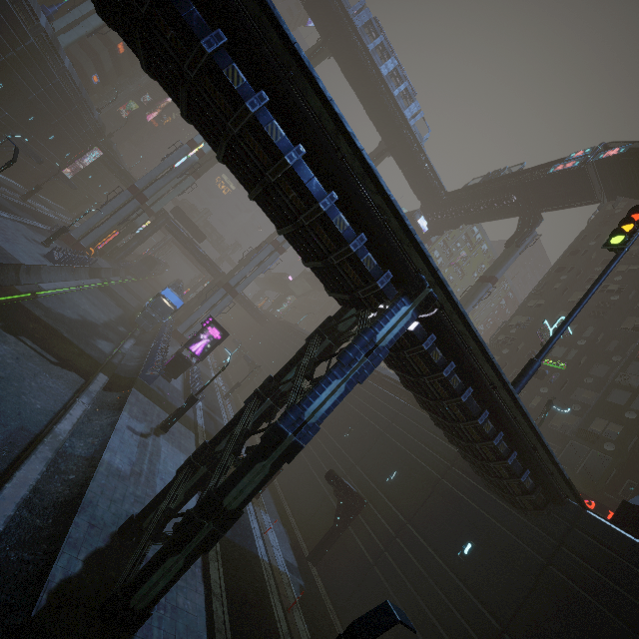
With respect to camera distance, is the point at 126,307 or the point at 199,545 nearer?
the point at 199,545

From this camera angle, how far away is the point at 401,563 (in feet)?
54.7

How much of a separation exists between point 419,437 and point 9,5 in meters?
42.9

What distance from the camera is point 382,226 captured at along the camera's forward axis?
343 inches

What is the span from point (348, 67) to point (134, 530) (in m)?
52.6

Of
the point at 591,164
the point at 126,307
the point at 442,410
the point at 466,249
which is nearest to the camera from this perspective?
the point at 442,410

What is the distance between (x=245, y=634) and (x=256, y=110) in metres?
15.8

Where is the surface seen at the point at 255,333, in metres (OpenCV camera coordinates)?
(-13.20, 2.97, 65.50)

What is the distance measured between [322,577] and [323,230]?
20.5m

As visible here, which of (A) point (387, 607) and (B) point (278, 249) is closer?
(A) point (387, 607)

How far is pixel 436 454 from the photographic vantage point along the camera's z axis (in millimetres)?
20156

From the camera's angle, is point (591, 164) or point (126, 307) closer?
point (591, 164)

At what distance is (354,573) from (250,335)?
52640 millimetres

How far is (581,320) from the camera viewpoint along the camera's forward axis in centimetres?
3172

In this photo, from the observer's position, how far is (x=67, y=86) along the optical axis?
35094 millimetres

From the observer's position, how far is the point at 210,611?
10.4m

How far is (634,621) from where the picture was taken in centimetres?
1082

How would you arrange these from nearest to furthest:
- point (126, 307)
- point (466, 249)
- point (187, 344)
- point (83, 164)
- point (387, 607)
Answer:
1. point (387, 607)
2. point (187, 344)
3. point (126, 307)
4. point (83, 164)
5. point (466, 249)

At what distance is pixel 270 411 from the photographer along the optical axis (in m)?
11.2

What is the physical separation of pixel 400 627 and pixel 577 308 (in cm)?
1616

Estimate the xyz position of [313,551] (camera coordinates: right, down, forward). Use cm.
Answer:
(-40, 1426, 1962)

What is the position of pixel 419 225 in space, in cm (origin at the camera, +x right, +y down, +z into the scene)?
(1720, -1618, 5478)

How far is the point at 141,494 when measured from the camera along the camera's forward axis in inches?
484
